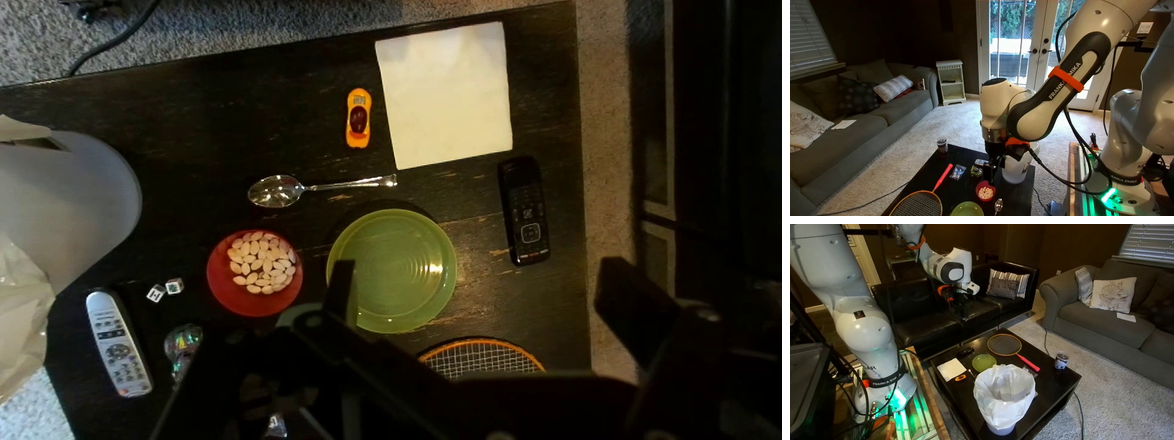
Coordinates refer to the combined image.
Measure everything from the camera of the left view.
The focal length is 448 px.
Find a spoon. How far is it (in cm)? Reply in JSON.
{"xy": [278, 191], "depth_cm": 57.9}
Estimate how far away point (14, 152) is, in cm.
37.2
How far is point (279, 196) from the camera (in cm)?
58.2
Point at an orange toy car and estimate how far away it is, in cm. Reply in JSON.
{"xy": [358, 119], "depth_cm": 57.2}
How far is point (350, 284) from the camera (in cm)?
13.7
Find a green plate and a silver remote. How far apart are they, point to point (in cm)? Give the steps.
Green plate: pixel (394, 272), depth ≈ 65.1 cm
Silver remote: pixel (119, 345), depth ≈ 62.0 cm
Offset in the image plane ≈ 39.2 cm
Depth offset = 65.1 − 62.0 = 3.1 cm
Straight-line distance = √(offset in the image plane² + depth offset²) = √(39.2² + 3.1²) = 39.3 cm
